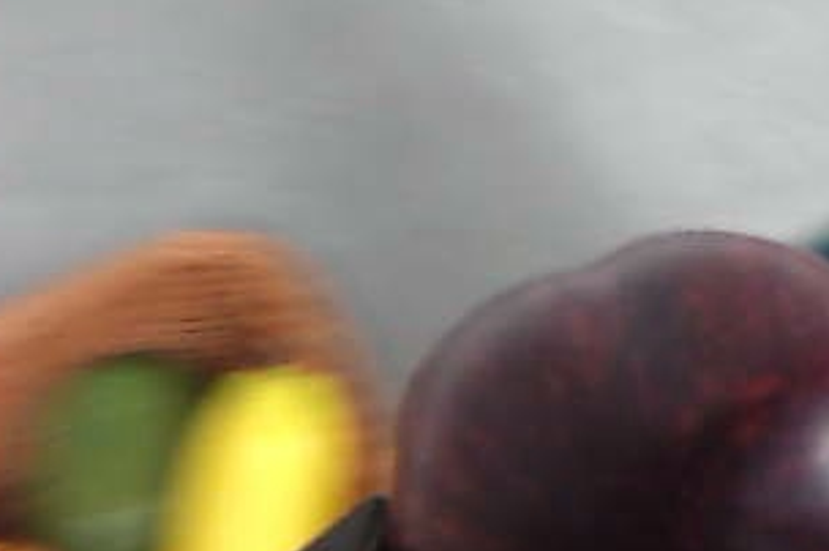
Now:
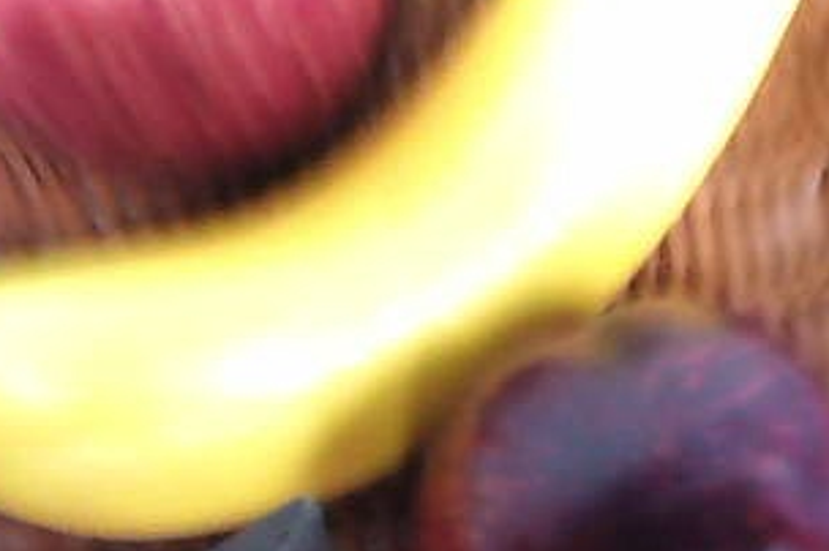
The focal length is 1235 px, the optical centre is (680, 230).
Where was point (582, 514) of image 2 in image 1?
out of view
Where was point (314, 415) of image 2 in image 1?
out of view
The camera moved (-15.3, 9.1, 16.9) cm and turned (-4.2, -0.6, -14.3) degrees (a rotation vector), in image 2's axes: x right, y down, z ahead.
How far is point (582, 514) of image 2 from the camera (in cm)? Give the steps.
In image 1: out of view, so can't triangulate
Estimated depth ≈ 14.2 cm
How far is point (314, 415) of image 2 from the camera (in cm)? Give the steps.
In image 1: out of view, so can't triangulate
Estimated depth ≈ 16.5 cm
